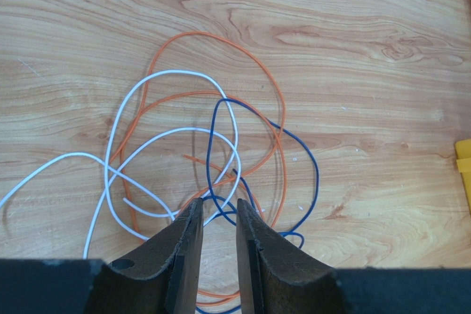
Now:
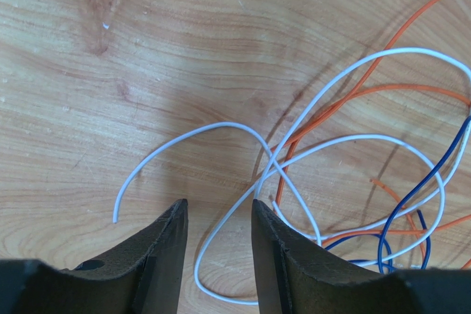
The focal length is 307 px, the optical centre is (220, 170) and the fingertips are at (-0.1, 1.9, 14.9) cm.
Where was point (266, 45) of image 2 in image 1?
[73, 98]
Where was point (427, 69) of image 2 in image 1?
[184, 83]
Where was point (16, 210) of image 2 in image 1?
out of view
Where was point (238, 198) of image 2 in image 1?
[96, 208]
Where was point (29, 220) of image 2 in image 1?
out of view
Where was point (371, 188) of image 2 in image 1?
[192, 165]
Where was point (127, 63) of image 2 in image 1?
out of view
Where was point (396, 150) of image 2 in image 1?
[194, 135]
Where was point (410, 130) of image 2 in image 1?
[196, 120]
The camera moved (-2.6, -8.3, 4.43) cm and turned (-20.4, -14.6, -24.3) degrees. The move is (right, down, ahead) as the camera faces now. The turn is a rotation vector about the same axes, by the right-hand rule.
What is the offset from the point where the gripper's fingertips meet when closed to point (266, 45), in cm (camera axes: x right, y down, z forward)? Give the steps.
Same point in image 1: (73, 98)
Lens distortion: small
Corrected for the turn = (73, 98) rotated by (20.4, 14.6, 24.3) degrees = (211, -68)
Disparity in y = -68 - 45 = -113 px
Pixels from centre = -68 - 170 = -238 px
Depth = (focal length · move down - pixels from centre · move ahead) / disparity = (307 · (-8.3) - (-238) · 4.43) / (-113) = (-2548.1 - (-1054.34)) / (-113) = -1493.76 / (-113) = 13.2 cm
Right of the camera = (x - centre x) · depth / focal length = (266 - 220) · 13.2 / 307 = 2.0 cm
Down from the camera = (y - centre y) · depth / focal length = (45 - 170) · 13.2 / 307 = -5.4 cm
From the fingertips = (right, down, depth) - fingertips = (2.0, -5.4, 13.2) - (-0.1, 1.9, 14.9) = (2.1, -7.3, -1.7) cm
If I closed now, would that point be between the fingertips? no
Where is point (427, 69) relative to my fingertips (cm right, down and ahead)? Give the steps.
Same point in image 1: (184, 83)
Lens distortion: small
Corrected for the turn = (184, 83) rotated by (20.4, 14.6, 24.3) degrees = (336, -46)
Disparity in y = -46 - 69 = -115 px
Pixels from centre = -46 - 170 = -216 px
Depth = (focal length · move down - pixels from centre · move ahead) / disparity = (307 · (-8.3) - (-216) · 4.43) / (-115) = (-2548.1 - (-956.88)) / (-115) = -1591.22 / (-115) = 13.8 cm
Right of the camera = (x - centre x) · depth / focal length = (427 - 220) · 13.8 / 307 = 9.3 cm
Down from the camera = (y - centre y) · depth / focal length = (69 - 170) · 13.8 / 307 = -4.5 cm
From the fingertips = (right, down, depth) - fingertips = (9.3, -4.5, 13.8) - (-0.1, 1.9, 14.9) = (9.4, -6.4, -1.1) cm
If I closed now, would that point be between the fingertips? no
